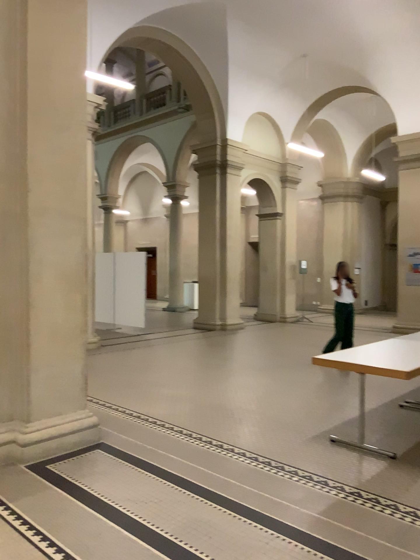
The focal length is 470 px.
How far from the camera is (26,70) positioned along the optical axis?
3.80 meters

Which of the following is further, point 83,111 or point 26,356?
point 83,111

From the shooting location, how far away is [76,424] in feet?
12.9

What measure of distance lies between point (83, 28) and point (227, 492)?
12.8 feet

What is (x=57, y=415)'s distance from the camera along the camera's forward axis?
12.9 feet

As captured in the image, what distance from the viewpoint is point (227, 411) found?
4.80 meters

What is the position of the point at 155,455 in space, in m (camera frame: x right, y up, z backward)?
(-0.45, -1.43, -3.78)

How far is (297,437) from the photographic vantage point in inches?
163

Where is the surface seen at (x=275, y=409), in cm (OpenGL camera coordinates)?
(68, -136, -488)

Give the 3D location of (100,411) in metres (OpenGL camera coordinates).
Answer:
(-1.10, -1.32, -4.65)

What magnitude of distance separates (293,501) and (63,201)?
287cm

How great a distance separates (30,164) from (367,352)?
350 centimetres

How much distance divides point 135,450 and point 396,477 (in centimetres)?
202

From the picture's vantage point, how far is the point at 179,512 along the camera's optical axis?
2904 mm

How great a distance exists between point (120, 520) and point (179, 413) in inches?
75.0

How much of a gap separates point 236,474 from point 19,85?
349 cm

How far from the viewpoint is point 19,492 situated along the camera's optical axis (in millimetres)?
3135

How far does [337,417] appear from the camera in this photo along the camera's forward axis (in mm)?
4617

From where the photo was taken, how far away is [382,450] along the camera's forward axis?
12.6 ft
